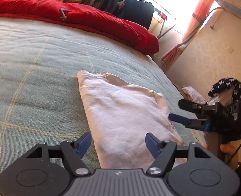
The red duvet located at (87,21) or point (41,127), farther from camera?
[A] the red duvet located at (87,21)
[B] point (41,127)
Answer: A
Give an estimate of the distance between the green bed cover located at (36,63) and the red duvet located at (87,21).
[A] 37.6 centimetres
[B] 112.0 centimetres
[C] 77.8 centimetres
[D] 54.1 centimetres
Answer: D
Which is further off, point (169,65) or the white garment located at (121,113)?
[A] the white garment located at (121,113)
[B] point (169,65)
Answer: B
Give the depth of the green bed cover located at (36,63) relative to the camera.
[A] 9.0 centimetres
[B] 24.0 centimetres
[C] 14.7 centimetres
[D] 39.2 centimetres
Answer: B
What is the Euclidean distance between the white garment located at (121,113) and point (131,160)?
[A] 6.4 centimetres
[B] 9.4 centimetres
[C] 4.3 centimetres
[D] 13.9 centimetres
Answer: B
